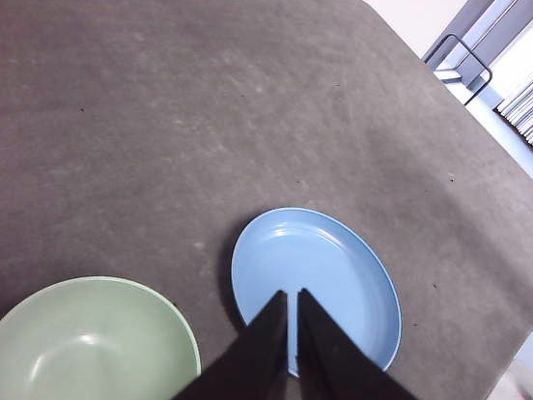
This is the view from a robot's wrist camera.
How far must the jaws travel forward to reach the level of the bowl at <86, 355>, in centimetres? About 16.4 centimetres
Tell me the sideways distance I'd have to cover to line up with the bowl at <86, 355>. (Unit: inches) 6.1 inches to the left
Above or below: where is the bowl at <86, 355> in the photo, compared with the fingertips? Below
